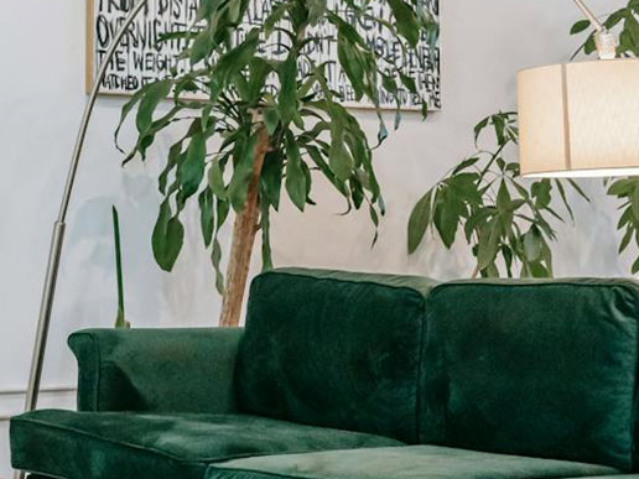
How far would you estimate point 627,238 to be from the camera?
17.4 ft

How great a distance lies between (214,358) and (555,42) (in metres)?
2.16

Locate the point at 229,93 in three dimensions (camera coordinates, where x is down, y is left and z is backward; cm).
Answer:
(-42, 26, -442)

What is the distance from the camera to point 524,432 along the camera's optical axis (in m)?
3.41

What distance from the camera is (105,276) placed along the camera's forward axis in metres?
4.57

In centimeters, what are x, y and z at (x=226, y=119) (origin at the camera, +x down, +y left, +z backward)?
(-36, 28, -458)

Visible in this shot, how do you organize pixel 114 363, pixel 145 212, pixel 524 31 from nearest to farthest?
pixel 114 363
pixel 145 212
pixel 524 31

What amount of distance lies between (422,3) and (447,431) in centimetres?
201

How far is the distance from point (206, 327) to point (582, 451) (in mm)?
1467

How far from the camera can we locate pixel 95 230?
4.56 meters

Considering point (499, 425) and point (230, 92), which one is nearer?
point (499, 425)

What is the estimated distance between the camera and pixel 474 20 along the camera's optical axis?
5360 mm

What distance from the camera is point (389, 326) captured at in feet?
12.3

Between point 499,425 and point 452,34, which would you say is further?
point 452,34

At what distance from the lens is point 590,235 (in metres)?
5.63

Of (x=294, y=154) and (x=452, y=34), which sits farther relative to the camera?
(x=452, y=34)

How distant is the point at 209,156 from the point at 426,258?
90cm

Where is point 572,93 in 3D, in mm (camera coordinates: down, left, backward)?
(-309, -534, -3280)

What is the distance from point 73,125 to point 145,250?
1.43 ft

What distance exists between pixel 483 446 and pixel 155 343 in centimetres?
90

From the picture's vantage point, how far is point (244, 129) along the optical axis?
4.26 metres

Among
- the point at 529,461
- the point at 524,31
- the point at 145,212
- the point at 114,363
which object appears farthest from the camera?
the point at 524,31

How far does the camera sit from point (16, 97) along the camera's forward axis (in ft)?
14.5
